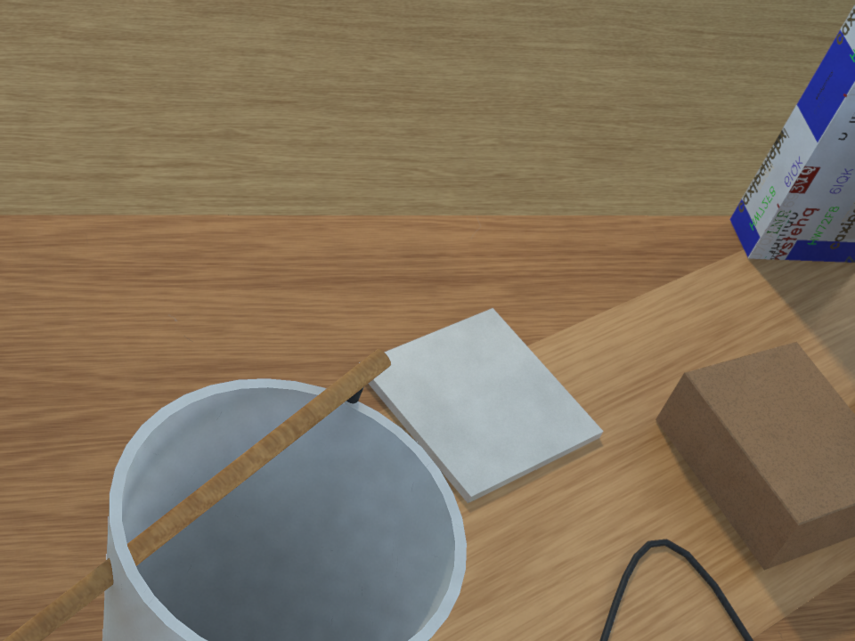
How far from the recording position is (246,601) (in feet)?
1.605

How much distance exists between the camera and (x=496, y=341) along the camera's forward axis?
3.112ft

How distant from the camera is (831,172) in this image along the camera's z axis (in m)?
1.026

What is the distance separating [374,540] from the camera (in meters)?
0.454

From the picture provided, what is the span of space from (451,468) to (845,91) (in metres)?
0.332

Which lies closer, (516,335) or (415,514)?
(415,514)

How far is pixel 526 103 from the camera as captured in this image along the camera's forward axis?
8.618 ft

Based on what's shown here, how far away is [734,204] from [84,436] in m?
1.909

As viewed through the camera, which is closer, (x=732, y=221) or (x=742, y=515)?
(x=742, y=515)

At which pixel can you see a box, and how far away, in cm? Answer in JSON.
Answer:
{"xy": [769, 450], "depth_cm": 89.8}

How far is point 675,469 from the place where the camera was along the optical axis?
92.9 cm

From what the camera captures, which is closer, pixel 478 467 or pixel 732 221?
pixel 478 467

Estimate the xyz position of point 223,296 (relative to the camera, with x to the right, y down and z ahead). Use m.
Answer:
(-0.113, -0.014, 0.920)

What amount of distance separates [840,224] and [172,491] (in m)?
0.716

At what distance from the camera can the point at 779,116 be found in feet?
9.209

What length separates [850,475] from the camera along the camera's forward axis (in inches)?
35.53

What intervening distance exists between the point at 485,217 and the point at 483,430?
178 millimetres

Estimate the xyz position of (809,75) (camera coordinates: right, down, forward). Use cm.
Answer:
(67.0, -43.1, 291.9)
